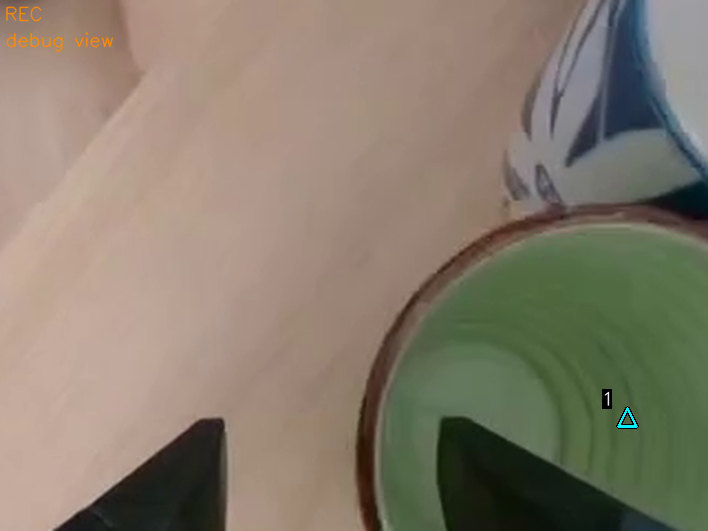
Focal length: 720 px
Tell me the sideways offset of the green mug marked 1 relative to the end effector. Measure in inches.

3.1 right

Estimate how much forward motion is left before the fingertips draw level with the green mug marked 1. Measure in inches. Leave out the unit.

2.6

